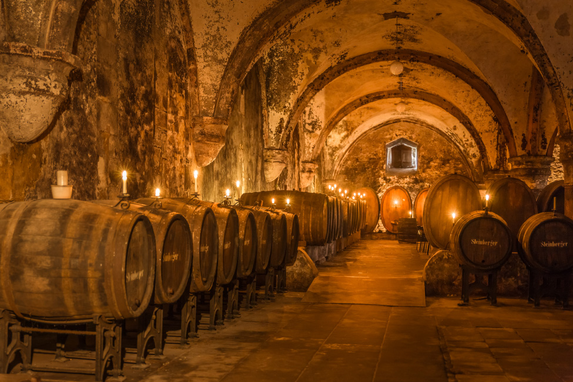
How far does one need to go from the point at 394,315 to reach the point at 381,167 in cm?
1730

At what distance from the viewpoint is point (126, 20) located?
6.14m

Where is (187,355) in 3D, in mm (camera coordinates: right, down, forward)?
(-760, 1269, 4211)

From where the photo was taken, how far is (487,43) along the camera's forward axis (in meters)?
11.2

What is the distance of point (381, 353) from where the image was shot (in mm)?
4375

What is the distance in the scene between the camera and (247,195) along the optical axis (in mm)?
9609

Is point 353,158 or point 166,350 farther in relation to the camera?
point 353,158

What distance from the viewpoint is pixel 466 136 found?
21.0 m

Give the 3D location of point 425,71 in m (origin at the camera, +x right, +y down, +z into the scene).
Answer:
(3.94, -3.40, 15.54)

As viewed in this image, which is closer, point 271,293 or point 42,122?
point 42,122

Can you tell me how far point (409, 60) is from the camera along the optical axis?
554 inches

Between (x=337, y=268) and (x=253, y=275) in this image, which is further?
(x=337, y=268)

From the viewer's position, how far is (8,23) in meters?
3.98

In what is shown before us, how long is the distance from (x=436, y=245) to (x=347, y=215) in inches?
193

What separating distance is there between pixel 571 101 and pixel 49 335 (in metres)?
7.69

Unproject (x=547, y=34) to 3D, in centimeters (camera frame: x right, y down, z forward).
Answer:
(387, -233, 812)

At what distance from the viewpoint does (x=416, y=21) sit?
37.0ft

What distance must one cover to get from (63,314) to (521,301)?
18.8ft

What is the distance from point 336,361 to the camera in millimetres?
4109

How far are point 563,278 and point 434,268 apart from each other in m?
1.57

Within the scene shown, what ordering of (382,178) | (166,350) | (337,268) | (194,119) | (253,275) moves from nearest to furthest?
1. (166,350)
2. (253,275)
3. (194,119)
4. (337,268)
5. (382,178)

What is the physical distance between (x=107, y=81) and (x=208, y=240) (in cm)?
211

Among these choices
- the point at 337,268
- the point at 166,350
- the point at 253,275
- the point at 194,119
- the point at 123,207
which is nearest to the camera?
the point at 123,207
